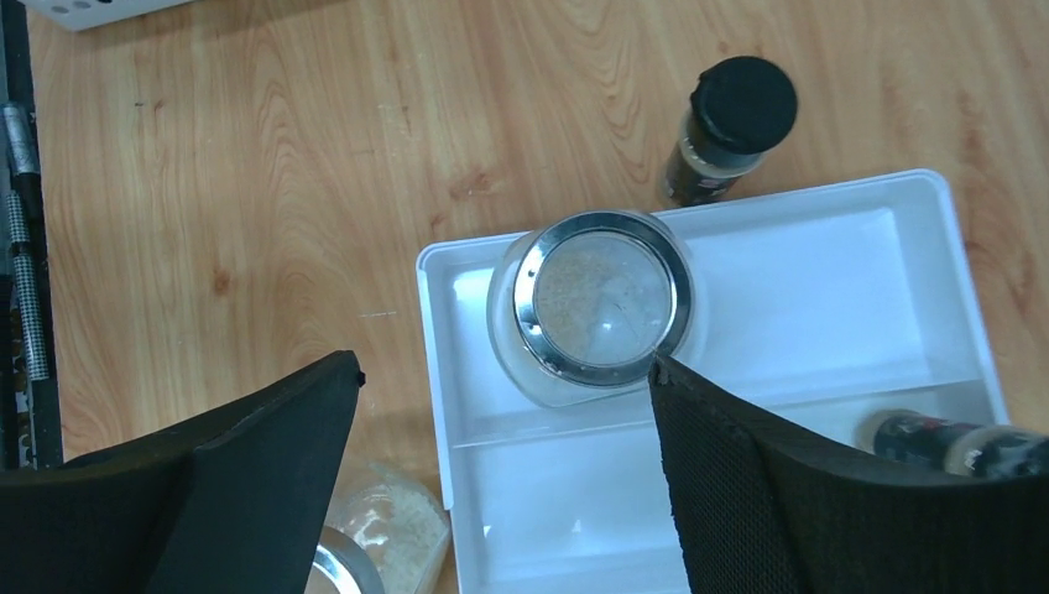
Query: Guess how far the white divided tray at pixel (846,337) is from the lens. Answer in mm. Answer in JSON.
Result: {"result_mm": 291}
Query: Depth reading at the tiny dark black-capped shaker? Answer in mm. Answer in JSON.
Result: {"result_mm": 208}
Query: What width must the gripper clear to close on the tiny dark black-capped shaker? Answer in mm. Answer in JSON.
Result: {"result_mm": 39}
